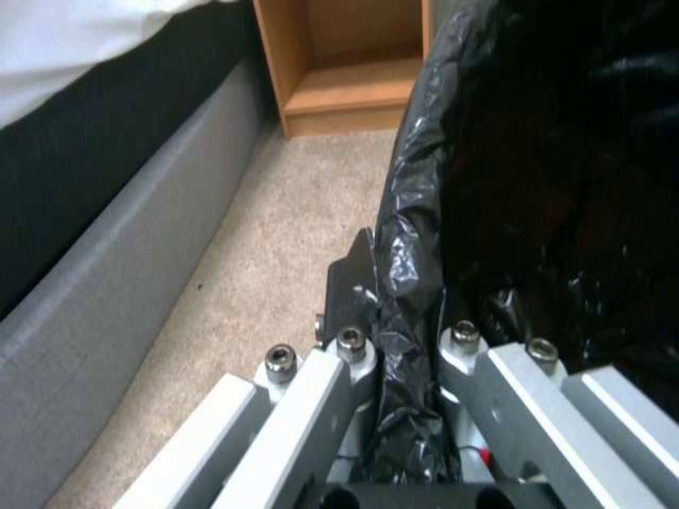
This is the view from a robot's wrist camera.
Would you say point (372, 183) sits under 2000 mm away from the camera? yes
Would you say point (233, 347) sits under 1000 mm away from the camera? yes
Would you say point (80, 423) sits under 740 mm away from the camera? yes
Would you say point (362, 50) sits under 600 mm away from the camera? no
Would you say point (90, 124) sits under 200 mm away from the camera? no
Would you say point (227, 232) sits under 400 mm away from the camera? no
